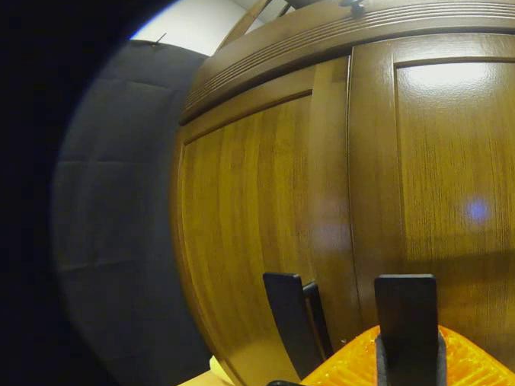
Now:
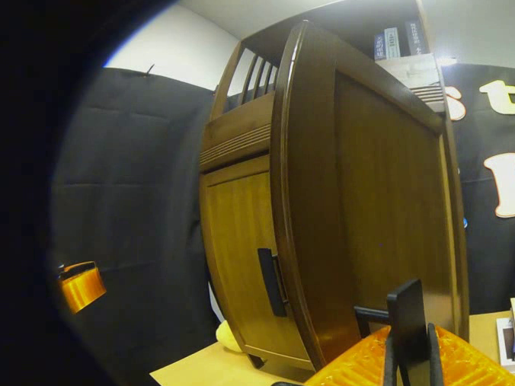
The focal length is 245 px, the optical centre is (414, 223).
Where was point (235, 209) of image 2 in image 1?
[221, 178]
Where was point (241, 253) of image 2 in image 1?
[228, 271]
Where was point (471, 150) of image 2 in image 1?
out of view
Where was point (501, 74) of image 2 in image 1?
out of view
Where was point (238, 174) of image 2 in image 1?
[237, 109]
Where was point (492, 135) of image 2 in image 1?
out of view
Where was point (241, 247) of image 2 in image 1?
[227, 257]
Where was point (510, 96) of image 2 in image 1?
out of view
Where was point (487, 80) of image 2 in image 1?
out of view
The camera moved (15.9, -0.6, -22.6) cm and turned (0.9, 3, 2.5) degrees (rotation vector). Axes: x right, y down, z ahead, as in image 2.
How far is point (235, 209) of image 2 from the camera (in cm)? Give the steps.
In image 1: (221, 178)
Lens distortion: too large to triangulate
Estimated depth ≈ 39.2 cm
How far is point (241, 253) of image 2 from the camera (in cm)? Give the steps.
In image 1: (228, 271)
Lens distortion: too large to triangulate
Estimated depth ≈ 39.6 cm
